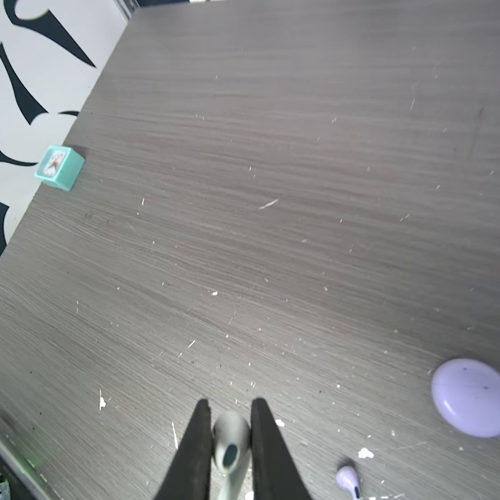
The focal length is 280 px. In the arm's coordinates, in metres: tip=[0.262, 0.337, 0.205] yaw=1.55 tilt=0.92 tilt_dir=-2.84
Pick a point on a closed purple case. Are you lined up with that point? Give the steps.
Closed purple case: at (472, 396)
Spot straight below the gripper: (229, 413)
Offset right in the image ~ 0.118 m
Offset up in the image ~ -0.003 m
Image right, in the arm's axes = (cos(yaw), sin(yaw)) = (cos(1.55), sin(1.55)) = (0.021, 1.000)
Image up, in the arm's axes = (-sin(yaw), cos(yaw)) = (-1.000, 0.021)
Move = offset right * image right + offset up * image up = 0.118 * (0.021, 1.000) + (-0.003) * (-1.000, 0.021) = (0.005, 0.118) m
Goal = tip + move = (0.262, 0.337) + (0.005, 0.118) = (0.267, 0.455) m
Length of the move = sqrt(0.005**2 + 0.118**2) = 0.118 m
Lined up (within 0.02 m)? 0.118 >= 0.02, so no
